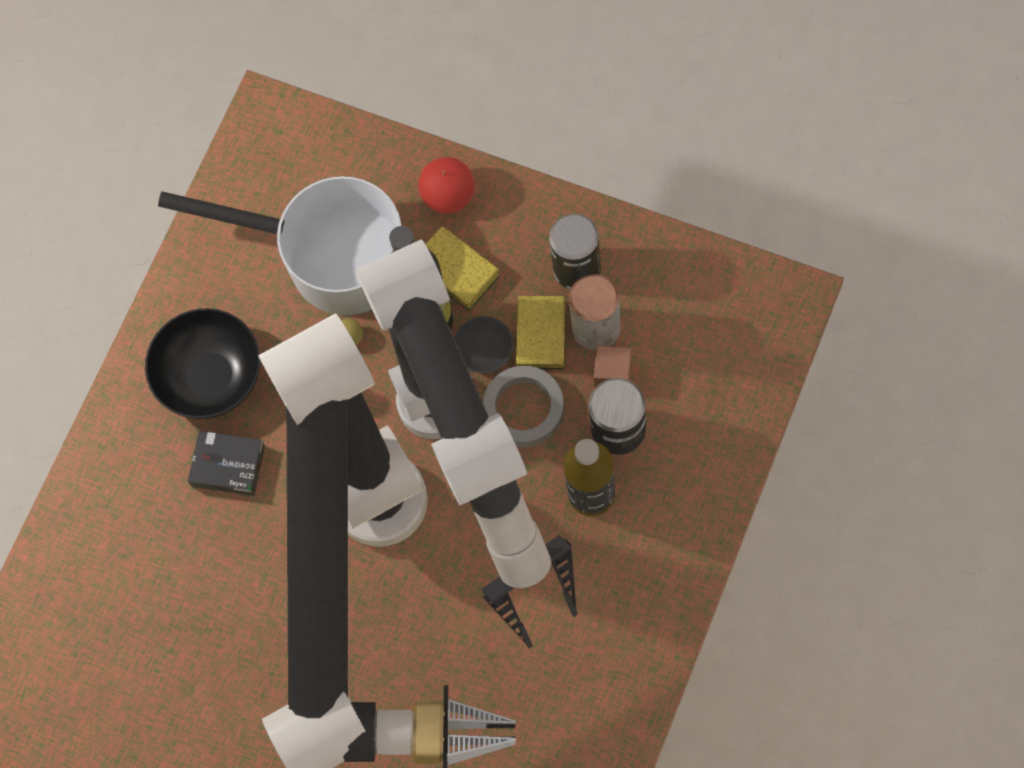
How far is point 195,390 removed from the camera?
297.9 centimetres

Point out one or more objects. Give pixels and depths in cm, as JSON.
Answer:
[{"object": "bowl", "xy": [202, 363], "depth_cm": 299.2}, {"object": "can", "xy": [574, 249], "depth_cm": 288.3}]

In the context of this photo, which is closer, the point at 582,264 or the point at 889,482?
the point at 582,264

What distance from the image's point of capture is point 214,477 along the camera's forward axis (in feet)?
9.55

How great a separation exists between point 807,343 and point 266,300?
2.463 feet

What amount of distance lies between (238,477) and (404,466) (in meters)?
0.27

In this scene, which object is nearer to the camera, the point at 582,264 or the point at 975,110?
the point at 582,264

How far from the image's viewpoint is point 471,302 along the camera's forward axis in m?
2.98

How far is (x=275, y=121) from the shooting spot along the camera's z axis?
10.202 feet

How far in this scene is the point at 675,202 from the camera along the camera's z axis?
12.896 feet

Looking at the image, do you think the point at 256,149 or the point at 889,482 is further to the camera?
the point at 889,482

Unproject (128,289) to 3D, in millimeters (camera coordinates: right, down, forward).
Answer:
(-699, -172, 3946)

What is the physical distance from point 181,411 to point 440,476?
36.4 cm

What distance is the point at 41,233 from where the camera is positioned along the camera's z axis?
399.4 cm

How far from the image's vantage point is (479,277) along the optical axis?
298.0 cm

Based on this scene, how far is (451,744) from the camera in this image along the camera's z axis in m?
2.67

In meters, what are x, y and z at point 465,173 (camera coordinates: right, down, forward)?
(-0.064, -0.291, 2.995)

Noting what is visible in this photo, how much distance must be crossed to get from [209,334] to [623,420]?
1.979 feet
